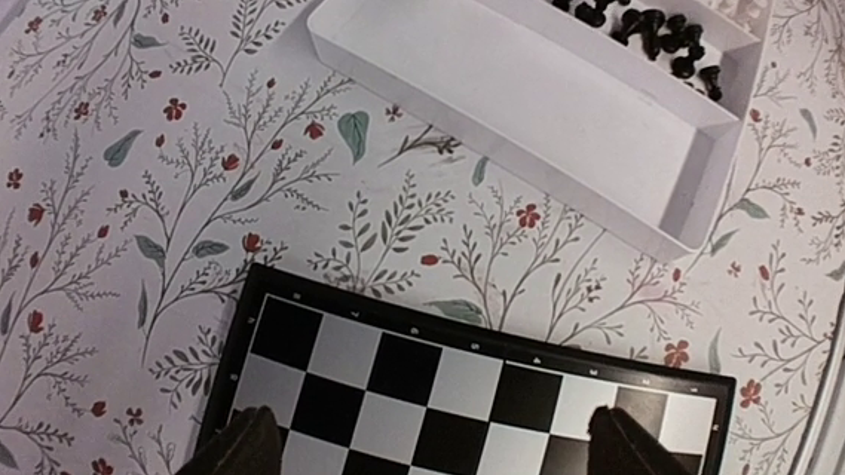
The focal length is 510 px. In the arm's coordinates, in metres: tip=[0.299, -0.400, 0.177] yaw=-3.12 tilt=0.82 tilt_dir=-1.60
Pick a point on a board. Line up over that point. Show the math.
Board: at (431, 428)
Spot straight below the gripper: (418, 395)
Error right in the picture ≈ 0.006 m
Error up in the picture ≈ -0.016 m
Picture right, in the arm's axes = (cos(yaw), sin(yaw)) = (cos(-3.12), sin(-3.12)) = (-1.000, -0.022)
Picture up, in the arm's axes = (-sin(yaw), cos(yaw)) = (0.022, -1.000)
Move = error right · picture right + error up · picture up = 0.006 · (-1.000, -0.022) + (-0.016) · (0.022, -1.000) = (-0.006, 0.016) m
Goal = tip + move = (0.299, -0.400) + (-0.006, 0.016) = (0.293, -0.384) m
Distance to move = √((-0.006)² + 0.016²) = 0.017 m
Lined up to begin with (within 0.02 m)? 0.017 < 0.02, so yes
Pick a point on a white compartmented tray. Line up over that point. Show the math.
White compartmented tray: at (461, 42)
Spot straight below the gripper: (418, 395)
Error right in the picture ≈ 0.027 m
Error up in the picture ≈ 0.216 m
Picture right, in the arm's axes = (cos(yaw), sin(yaw)) = (cos(-3.12), sin(-3.12)) = (-1.000, -0.022)
Picture up, in the arm's axes = (-sin(yaw), cos(yaw)) = (0.022, -1.000)
Move = error right · picture right + error up · picture up = 0.027 · (-1.000, -0.022) + 0.216 · (0.022, -1.000) = (-0.022, -0.217) m
Goal = tip + move = (0.299, -0.400) + (-0.022, -0.217) = (0.277, -0.617) m
Distance to move = √((-0.022)² + (-0.217)²) = 0.218 m
Lined up to begin with (within 0.02 m)? 0.218 ≥ 0.02, so no
